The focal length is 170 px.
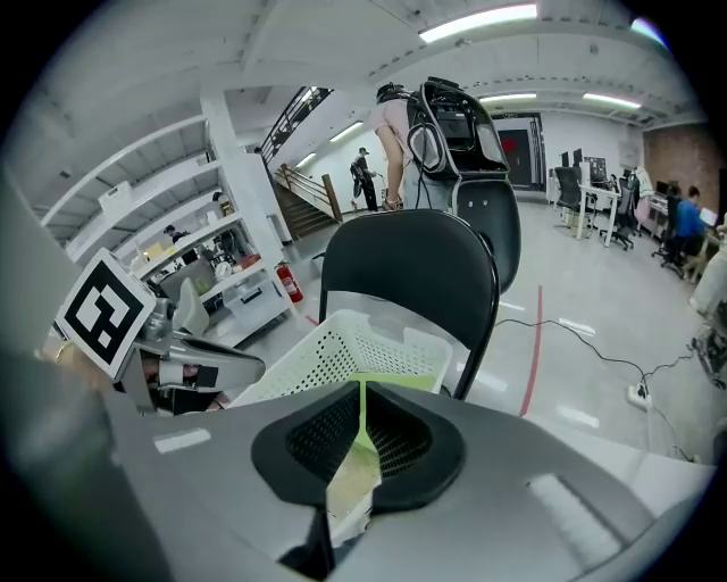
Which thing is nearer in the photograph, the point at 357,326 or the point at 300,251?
the point at 357,326

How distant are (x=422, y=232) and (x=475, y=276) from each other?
113 mm

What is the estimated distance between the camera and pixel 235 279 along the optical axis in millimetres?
1121

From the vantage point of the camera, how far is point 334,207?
3.967 meters

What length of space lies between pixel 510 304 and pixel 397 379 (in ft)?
3.923

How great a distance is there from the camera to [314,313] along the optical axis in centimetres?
155.2

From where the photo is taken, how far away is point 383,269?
1.130 feet

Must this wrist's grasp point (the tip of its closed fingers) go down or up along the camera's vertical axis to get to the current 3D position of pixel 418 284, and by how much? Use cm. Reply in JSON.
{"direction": "up", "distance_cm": 7.3}

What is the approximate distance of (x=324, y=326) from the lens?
1.166 feet

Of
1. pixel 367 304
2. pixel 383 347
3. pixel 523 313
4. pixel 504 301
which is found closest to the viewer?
pixel 383 347

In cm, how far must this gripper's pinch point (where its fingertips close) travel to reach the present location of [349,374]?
35.9

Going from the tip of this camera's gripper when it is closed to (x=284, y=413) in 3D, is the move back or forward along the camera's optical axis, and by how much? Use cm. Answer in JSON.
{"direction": "back", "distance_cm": 3.9}

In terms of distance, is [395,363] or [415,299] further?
[395,363]

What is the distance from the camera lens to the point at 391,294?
34.3 centimetres

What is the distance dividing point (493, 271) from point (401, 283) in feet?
0.520

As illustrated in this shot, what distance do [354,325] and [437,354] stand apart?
18.5 centimetres

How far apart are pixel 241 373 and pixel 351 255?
0.327 meters

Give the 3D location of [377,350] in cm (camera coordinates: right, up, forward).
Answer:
(3.0, -11.8, 36.4)

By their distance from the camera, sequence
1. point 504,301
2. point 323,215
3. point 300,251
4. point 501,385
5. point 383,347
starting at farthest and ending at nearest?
point 323,215 > point 300,251 > point 504,301 > point 501,385 > point 383,347

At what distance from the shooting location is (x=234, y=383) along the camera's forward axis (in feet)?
0.429

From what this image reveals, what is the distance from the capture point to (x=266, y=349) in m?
1.280

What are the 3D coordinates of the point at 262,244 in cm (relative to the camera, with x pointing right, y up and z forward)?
(-94.5, 48.3, 143.8)

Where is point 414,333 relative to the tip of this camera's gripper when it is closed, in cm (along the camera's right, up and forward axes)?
(8.8, -0.7, 16.3)

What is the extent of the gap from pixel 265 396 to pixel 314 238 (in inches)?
147.93

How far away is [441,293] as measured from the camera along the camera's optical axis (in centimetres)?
25.8

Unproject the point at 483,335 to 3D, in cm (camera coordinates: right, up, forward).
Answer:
(16.6, -5.5, 20.8)

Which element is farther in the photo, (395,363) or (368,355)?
(368,355)
